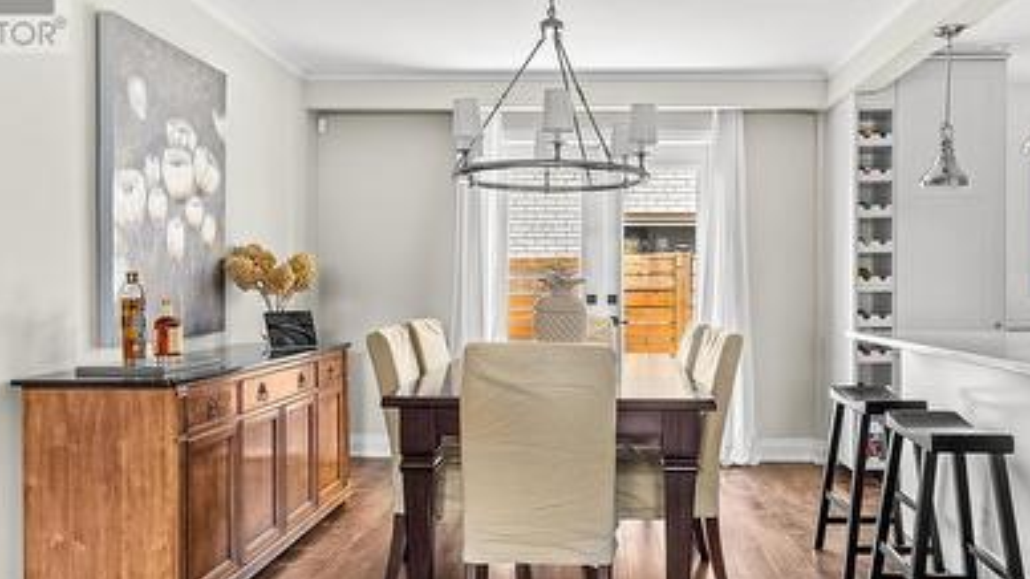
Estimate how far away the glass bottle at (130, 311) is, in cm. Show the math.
Endpoints: (131, 270), (131, 365)
True span ≈ 33.8 cm
Span in pixels = 365 - 270 = 95 px
Focal length ≈ 940 px
Distance = focal length · true span / span in pixels = 940 · 33.8 / 95 = 334.4 cm
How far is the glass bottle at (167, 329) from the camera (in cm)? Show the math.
Endpoints: (166, 298), (166, 359)
True span ≈ 22.7 cm
Span in pixels = 359 - 298 = 61 px
Distance = focal length · true span / span in pixels = 940 · 22.7 / 61 = 349.8 cm
